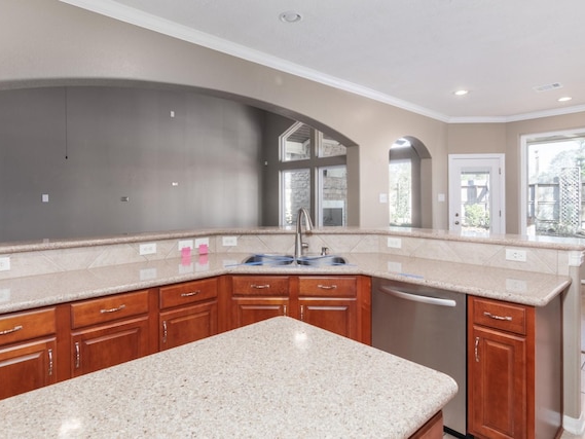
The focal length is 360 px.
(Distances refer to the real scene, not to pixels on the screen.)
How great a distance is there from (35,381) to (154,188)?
513 centimetres

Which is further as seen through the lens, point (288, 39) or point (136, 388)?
point (288, 39)

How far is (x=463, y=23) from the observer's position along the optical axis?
2.80 metres

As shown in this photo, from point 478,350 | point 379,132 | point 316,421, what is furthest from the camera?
point 379,132

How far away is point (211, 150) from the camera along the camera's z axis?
738 centimetres

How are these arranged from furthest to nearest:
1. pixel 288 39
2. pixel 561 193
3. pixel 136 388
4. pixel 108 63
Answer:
pixel 561 193
pixel 288 39
pixel 108 63
pixel 136 388

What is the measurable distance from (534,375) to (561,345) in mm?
586

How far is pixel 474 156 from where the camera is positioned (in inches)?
238

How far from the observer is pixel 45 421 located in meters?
0.72

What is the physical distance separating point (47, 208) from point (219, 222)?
9.79 ft

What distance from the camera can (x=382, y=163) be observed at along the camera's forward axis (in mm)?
4744

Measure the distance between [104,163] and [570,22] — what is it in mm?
6125

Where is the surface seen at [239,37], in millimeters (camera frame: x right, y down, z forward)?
(-445, -1513, 3025)

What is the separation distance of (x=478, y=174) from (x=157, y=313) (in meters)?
5.81

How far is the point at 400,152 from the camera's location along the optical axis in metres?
6.56

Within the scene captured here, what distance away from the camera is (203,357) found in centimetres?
104

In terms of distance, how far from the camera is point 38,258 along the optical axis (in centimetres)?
225

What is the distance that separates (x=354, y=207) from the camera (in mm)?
4583

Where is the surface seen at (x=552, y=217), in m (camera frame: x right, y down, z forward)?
(4.16, -0.03, 5.83)

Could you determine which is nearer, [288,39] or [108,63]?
[108,63]

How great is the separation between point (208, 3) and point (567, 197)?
19.4 feet

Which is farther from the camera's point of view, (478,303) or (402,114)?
(402,114)

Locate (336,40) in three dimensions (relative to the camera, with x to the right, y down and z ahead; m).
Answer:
(0.38, -1.52, 3.09)
